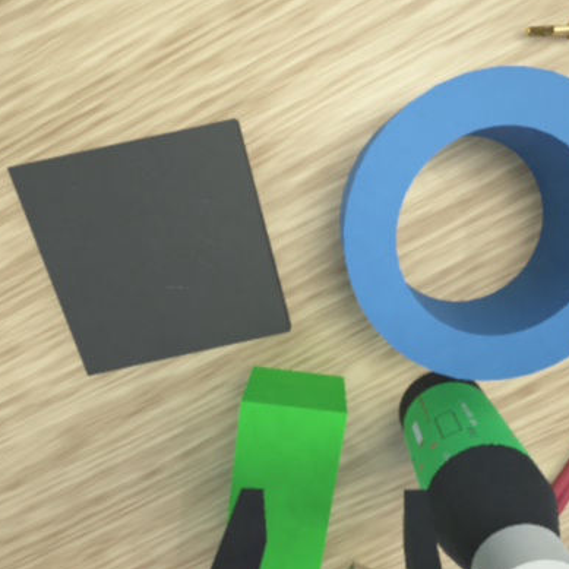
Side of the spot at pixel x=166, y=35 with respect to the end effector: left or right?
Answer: left
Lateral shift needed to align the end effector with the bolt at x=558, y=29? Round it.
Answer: right: 3 inches
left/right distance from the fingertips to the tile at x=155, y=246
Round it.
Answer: left: 3 inches
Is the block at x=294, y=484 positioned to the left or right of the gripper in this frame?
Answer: left
